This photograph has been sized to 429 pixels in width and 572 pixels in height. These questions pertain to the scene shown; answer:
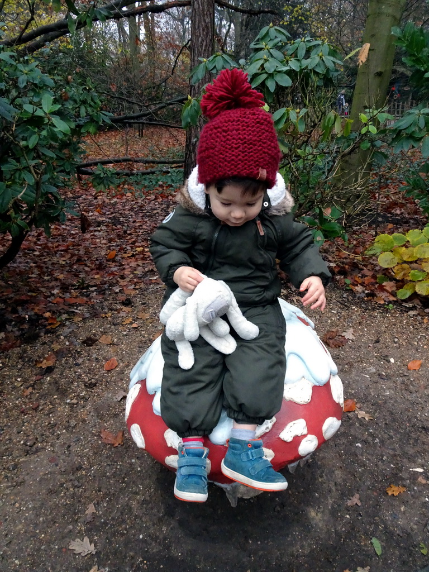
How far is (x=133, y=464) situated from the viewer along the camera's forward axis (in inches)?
106

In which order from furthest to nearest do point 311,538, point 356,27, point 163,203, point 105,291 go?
point 356,27 → point 163,203 → point 105,291 → point 311,538

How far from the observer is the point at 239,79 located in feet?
5.54

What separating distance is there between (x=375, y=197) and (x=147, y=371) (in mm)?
4980

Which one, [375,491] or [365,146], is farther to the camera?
[365,146]

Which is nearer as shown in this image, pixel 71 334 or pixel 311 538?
pixel 311 538

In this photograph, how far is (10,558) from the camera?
7.10 feet

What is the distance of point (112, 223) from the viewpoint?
694cm

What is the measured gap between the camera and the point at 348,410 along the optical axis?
3053 millimetres

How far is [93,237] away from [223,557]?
5040mm

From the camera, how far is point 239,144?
1642 millimetres

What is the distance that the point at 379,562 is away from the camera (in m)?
2.11

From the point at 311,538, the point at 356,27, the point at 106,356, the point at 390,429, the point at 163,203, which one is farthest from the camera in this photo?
the point at 356,27

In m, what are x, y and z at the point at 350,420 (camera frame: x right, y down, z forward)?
(0.98, 0.98, 2.97)

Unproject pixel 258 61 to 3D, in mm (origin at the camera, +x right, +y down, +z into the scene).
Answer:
(362, -1833, 3348)

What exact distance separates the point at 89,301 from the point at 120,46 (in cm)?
797

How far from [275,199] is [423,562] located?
6.55ft

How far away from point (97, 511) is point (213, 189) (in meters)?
1.95

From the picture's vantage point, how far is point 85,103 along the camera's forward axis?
14.1 feet

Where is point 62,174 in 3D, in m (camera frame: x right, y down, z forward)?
(-1.63, -1.20, 4.40)

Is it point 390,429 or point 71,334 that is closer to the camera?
point 390,429

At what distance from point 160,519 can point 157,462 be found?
1.32ft

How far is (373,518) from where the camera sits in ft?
7.62
